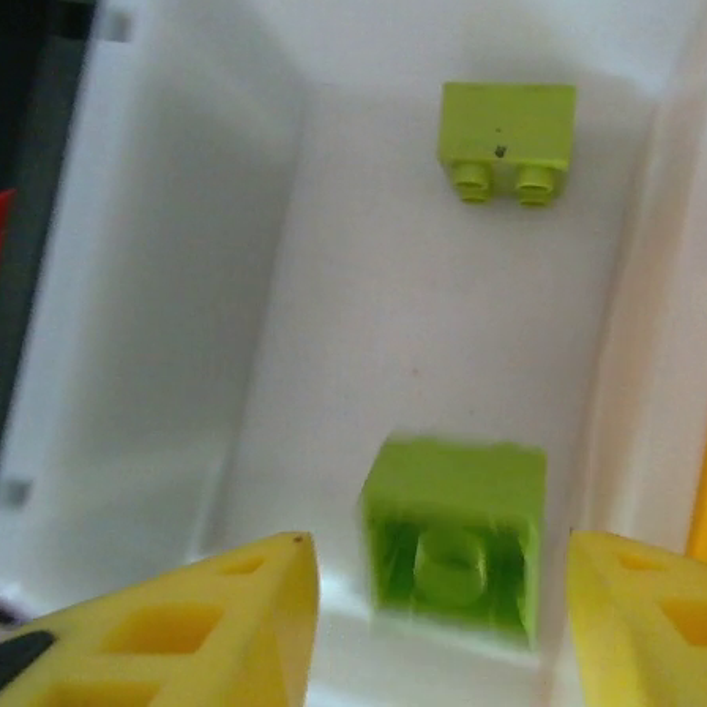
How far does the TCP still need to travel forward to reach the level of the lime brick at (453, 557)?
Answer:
0.9 inches
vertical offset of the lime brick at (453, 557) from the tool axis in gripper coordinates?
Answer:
0.9 inches down
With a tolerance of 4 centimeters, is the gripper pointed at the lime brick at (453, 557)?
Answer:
yes
